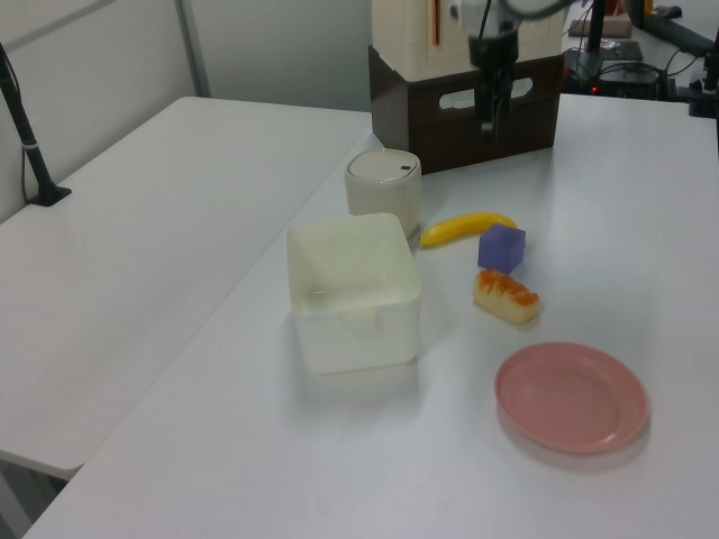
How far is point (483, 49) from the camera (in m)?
1.033
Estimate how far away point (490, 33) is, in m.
1.005
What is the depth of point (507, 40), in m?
1.021
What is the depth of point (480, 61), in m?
1.047
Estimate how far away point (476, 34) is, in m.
1.015
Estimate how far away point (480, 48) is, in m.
1.034
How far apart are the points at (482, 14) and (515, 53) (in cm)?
8.9
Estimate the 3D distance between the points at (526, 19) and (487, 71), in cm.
15.1
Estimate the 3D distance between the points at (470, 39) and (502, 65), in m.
0.064
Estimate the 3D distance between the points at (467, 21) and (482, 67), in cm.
7.4
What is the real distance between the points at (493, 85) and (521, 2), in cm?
19.8
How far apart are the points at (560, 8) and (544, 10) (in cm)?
2.0
